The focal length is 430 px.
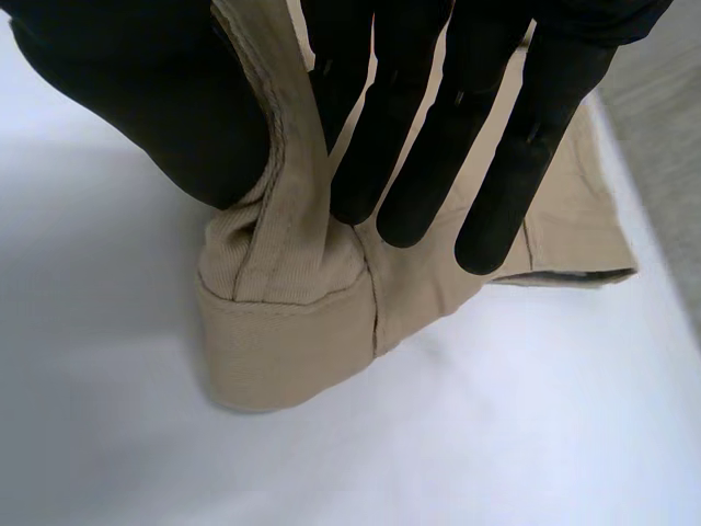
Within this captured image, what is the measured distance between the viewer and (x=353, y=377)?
17.8 centimetres

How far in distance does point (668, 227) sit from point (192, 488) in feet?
2.021

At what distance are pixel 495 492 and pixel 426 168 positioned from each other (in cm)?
16.5

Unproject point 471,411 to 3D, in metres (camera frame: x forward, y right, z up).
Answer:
(0.213, 0.062, -0.075)

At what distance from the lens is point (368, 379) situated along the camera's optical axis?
0.594ft

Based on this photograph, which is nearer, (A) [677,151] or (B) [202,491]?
(B) [202,491]

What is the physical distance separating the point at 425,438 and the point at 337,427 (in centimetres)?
4.7

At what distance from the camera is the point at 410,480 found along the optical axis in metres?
0.177

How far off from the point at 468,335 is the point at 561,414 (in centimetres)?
8.9

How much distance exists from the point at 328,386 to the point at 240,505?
2.00 inches

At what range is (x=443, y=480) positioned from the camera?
18.7 centimetres

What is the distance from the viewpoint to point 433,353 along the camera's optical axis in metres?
0.210

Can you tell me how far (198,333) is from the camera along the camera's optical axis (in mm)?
155

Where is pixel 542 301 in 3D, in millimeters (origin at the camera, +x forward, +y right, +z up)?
(290, 132, -29)

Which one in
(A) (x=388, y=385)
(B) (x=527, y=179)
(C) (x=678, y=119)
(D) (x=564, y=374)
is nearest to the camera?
(B) (x=527, y=179)

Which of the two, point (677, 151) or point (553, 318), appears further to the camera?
point (677, 151)

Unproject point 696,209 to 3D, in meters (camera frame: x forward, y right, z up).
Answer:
(0.516, 0.422, 0.060)

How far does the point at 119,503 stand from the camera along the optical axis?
0.125m

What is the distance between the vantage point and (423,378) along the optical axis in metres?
0.200

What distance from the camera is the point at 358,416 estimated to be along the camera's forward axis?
0.562 ft

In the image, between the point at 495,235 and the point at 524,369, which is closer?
the point at 495,235

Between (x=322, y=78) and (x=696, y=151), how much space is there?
0.583 metres

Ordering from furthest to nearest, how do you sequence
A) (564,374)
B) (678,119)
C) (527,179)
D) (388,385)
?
(678,119), (564,374), (388,385), (527,179)
